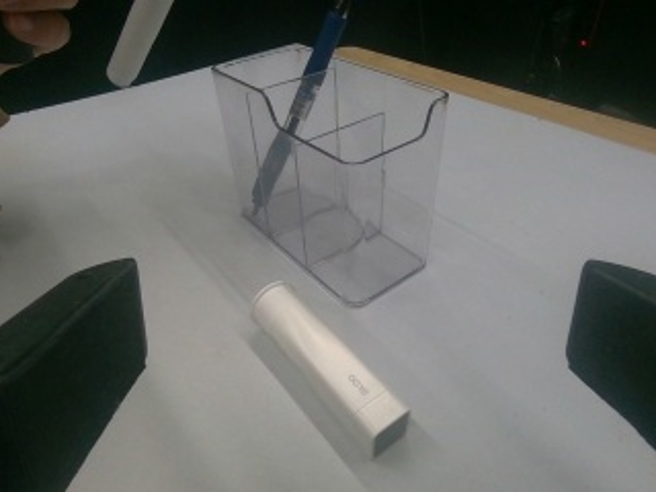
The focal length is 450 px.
Question: Jaw opening for the white tube at (351, 392) (inches)?
Answer: 0.8 inches

Question: Need depth of the white tube at (351, 392) from the camera. (in inches)
Answer: 6.9 inches

Question: Measure the white tube at (351, 392) for me, longest side. (in inches)
Answer: 3.5 inches

Question: What is the Euclidean distance between the white tube at (351, 392) and the blue pen at (322, 66) (inches)?
Answer: 7.1 inches

